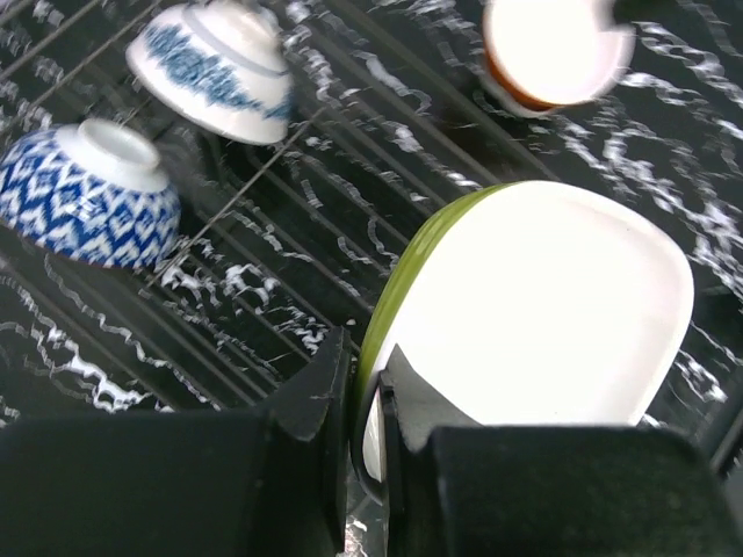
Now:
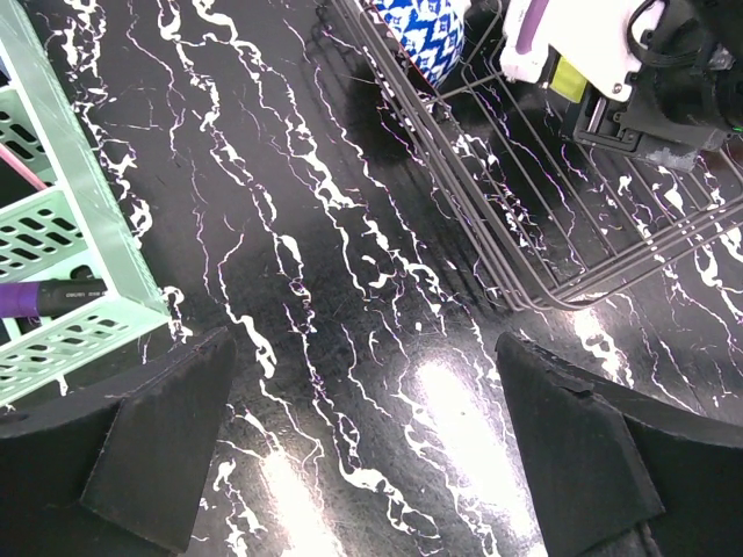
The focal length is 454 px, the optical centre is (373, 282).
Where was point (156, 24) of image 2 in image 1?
out of view
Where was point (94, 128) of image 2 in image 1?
out of view
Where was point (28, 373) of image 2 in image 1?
out of view
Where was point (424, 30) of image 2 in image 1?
[102, 236]
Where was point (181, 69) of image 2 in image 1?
out of view
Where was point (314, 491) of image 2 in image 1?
out of view
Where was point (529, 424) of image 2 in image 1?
on the gripper
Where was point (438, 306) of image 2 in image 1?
hidden
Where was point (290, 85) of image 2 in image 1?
[23, 288]
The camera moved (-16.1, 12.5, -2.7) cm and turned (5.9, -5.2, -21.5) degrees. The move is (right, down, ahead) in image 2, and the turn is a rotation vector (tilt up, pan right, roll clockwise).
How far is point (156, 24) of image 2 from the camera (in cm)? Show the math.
In image 1: out of view, so can't triangulate
Depth by eye ≈ 41.5 cm
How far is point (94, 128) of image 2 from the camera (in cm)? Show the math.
In image 1: out of view, so can't triangulate
Depth by eye ≈ 38.6 cm
